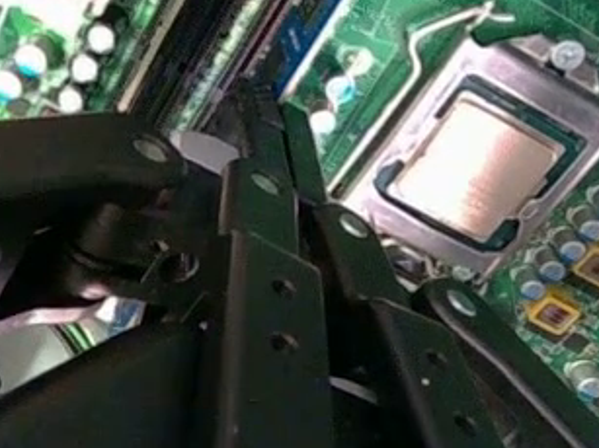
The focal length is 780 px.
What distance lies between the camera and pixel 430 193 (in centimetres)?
19.9

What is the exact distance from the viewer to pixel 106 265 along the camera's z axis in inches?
4.44

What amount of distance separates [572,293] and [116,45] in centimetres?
13.8

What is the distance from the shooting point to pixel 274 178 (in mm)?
129

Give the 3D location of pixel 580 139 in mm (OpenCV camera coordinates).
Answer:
(66, -20, 192)

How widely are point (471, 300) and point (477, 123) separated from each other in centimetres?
6.9

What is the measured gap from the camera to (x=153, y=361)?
0.084 m

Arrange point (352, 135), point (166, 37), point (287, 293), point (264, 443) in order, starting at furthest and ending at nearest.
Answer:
point (352, 135) → point (166, 37) → point (287, 293) → point (264, 443)

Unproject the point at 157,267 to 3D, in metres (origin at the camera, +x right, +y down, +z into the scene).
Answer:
(-0.021, 0.006, 0.112)

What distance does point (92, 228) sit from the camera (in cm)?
11.1

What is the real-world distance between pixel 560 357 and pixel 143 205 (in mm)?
160

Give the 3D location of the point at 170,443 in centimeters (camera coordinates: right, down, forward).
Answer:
(-1.3, 2.1, 7.5)

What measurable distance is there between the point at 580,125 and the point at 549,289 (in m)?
0.048

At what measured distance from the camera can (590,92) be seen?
0.188 metres

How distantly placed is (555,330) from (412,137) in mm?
70

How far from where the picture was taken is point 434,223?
20.4cm

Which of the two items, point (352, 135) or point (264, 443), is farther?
point (352, 135)

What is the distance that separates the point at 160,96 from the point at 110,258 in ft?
0.255

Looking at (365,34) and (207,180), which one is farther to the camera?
(365,34)

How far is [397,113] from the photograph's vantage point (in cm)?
19.0

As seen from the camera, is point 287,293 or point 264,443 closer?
point 264,443

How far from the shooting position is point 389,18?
18.0 centimetres

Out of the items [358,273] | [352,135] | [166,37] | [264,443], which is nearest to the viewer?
[264,443]
